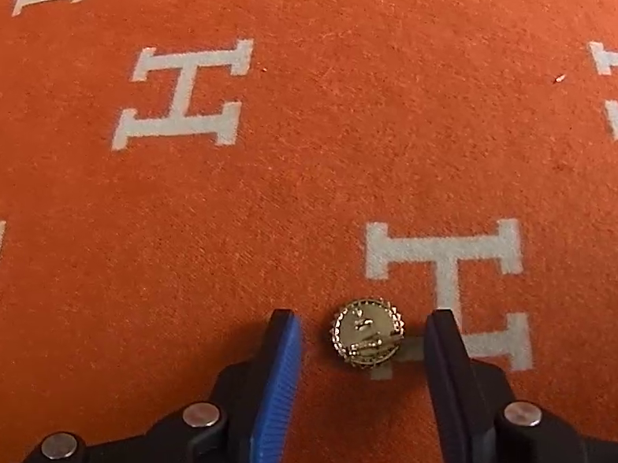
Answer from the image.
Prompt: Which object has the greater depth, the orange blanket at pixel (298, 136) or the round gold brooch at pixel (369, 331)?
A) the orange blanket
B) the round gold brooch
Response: A

